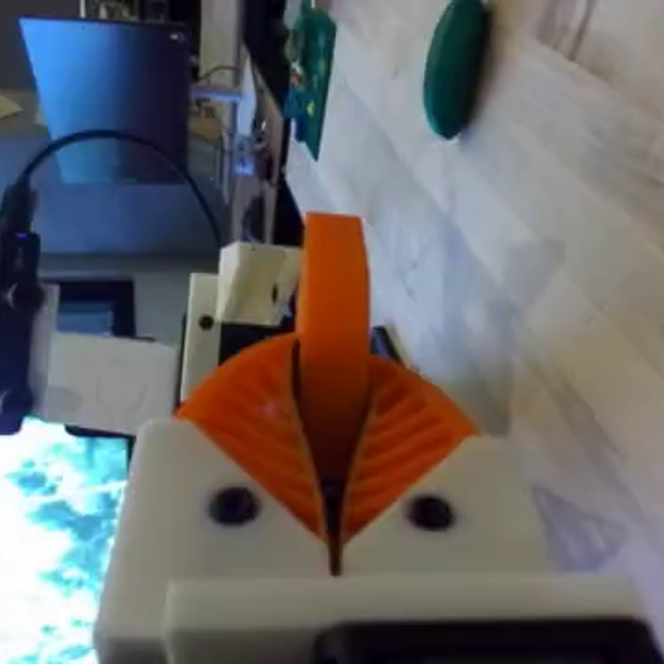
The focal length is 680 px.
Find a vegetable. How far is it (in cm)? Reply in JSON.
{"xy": [456, 65], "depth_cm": 42.5}
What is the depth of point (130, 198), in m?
3.040
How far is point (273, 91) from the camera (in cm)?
145.1
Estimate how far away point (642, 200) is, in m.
0.302
